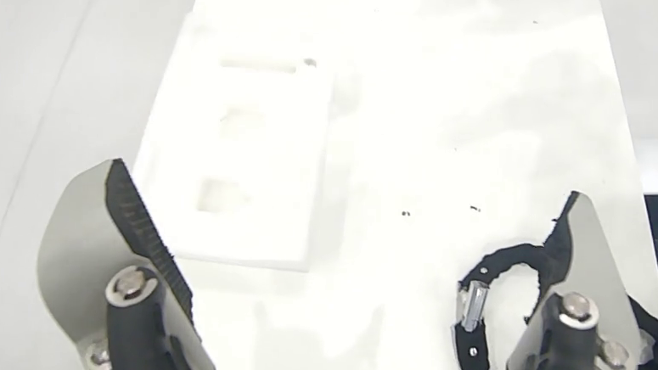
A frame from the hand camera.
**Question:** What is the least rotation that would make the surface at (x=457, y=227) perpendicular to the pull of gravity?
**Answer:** 0 degrees

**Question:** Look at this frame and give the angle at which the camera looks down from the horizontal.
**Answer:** 69 degrees

